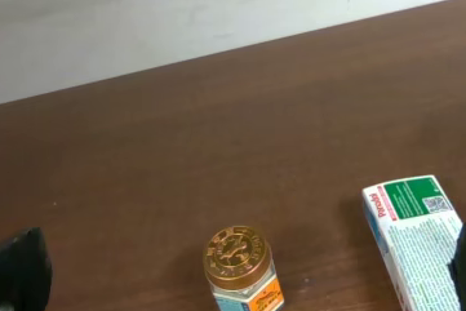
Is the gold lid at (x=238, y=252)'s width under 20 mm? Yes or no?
no
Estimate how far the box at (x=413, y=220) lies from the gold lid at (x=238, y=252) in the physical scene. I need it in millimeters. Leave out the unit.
112
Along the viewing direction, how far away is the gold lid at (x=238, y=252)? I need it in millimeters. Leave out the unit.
241
